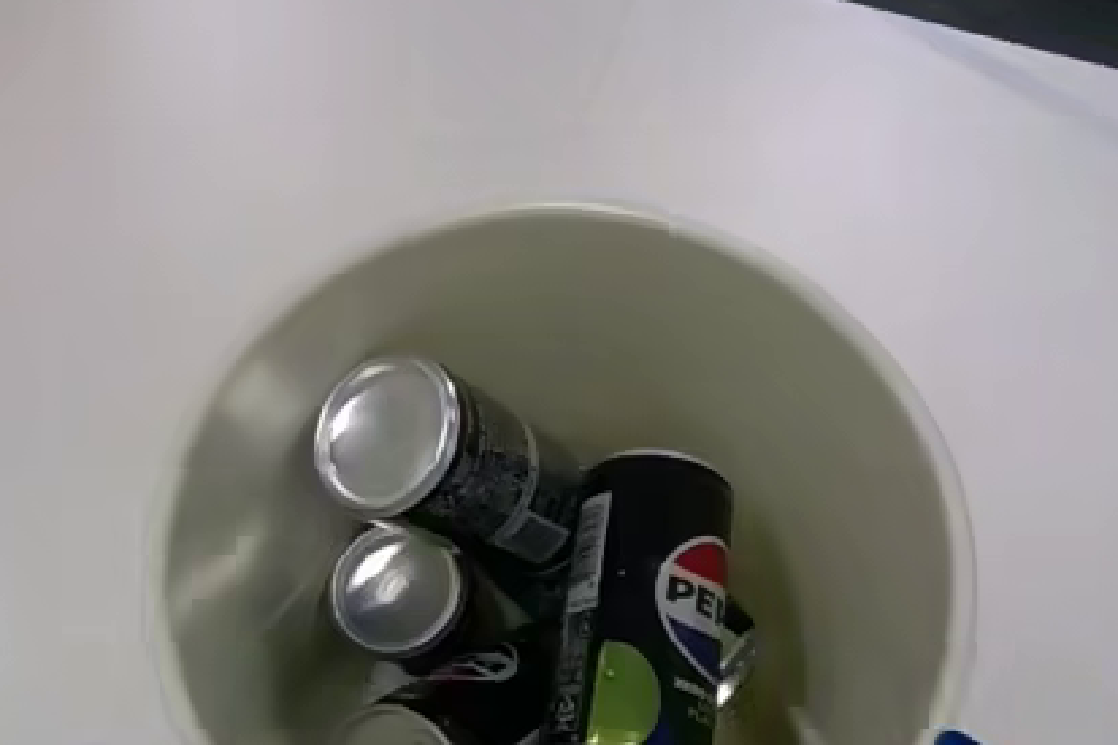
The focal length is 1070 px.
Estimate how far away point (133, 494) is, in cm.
51.2
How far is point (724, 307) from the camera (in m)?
0.320
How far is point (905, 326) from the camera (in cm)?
56.3
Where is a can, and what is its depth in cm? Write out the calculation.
Pixel: (634, 689)
Edge pixels: (564, 615), (720, 633)
Size in the image = sqrt((720 - 564)**2 + (633 - 615)**2) = 157 px
Physical size ~ 4.9 cm
Depth = focal length * physical size / size in the image = 1070 * 4.9 / 157 = 33.4 cm
